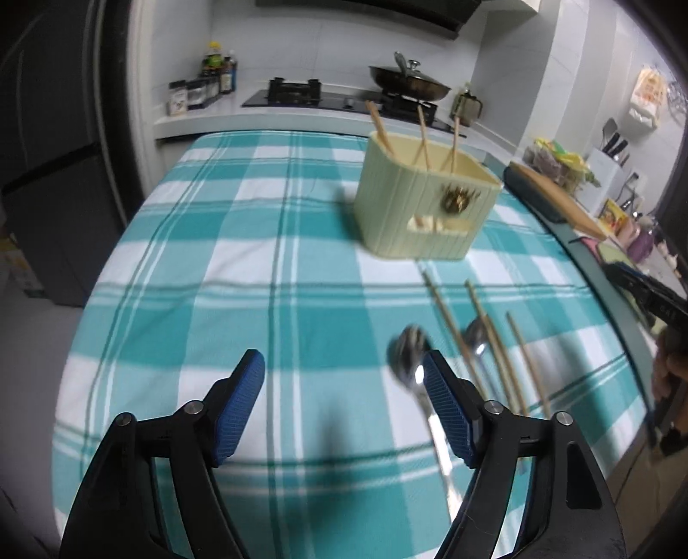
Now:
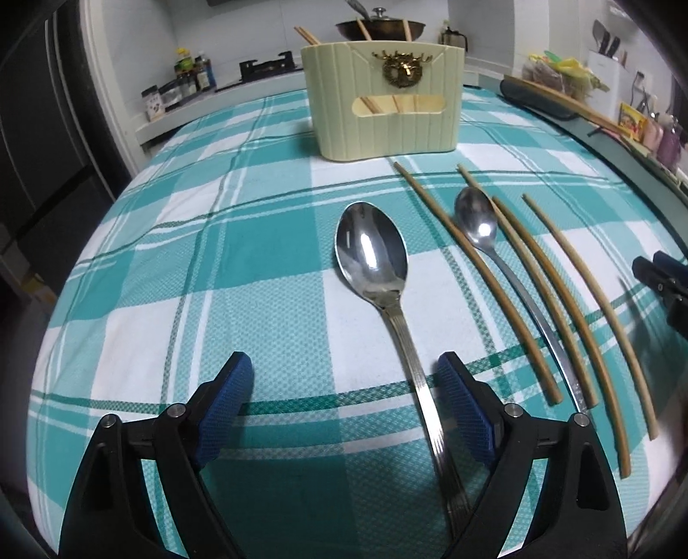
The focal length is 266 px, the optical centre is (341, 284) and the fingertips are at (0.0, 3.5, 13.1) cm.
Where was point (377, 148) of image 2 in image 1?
[412, 252]
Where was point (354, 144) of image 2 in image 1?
[397, 247]
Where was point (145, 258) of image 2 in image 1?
[210, 317]
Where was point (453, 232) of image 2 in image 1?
[460, 345]
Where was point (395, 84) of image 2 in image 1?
[446, 210]
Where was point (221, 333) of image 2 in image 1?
[315, 412]
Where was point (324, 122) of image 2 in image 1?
[380, 223]
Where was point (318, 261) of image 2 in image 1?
[377, 361]
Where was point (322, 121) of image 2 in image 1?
[378, 220]
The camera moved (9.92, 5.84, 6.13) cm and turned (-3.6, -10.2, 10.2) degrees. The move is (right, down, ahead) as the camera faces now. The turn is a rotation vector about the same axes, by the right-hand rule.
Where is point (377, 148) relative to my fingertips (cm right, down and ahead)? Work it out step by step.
Match in image 1: (412, 252)
Lens distortion: large, but it has little effect on this depth
With the camera's turn undone = (412, 252) rotated by (3.6, 10.2, -10.2) degrees = (458, 215)
Shift in x = 458 - 377 = 81 px
Pixels from centre = 458 - 341 = 117 px
Depth = (focal length · move right - pixels from centre · move ahead) / shift = (266 · 9.92 - 117 · 6.13) / 81 = (2638.72 - 717.21) / 81 = 1921.51 / 81 = 23.7 cm
Right of the camera ≈ 3.5 cm
Down from the camera ≈ -13.5 cm
Offset = (right, down, depth) - fingertips = (3.5, -13.5, 23.7) - (0.0, 3.5, 13.1) = (3.5, -17.0, 10.6) cm
Between the fingers? no
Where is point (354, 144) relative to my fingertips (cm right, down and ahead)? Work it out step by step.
Match in image 1: (397, 247)
Lens distortion: large, but it has little effect on this depth
With the camera's turn undone = (397, 247) rotated by (3.6, 10.2, -10.2) degrees = (440, 213)
Shift in x = 440 - 354 = 86 px
Pixels from centre = 440 - 341 = 99 px
Depth = (focal length · move right - pixels from centre · move ahead) / shift = (266 · 9.92 - 99 · 6.13) / 86 = (2638.72 - 606.87) / 86 = 2031.85 / 86 = 23.6 cm
Right of the camera ≈ 1.3 cm
Down from the camera ≈ -13.8 cm
Offset = (right, down, depth) - fingertips = (1.3, -13.8, 23.6) - (0.0, 3.5, 13.1) = (1.3, -17.3, 10.5) cm
Between the fingers? no
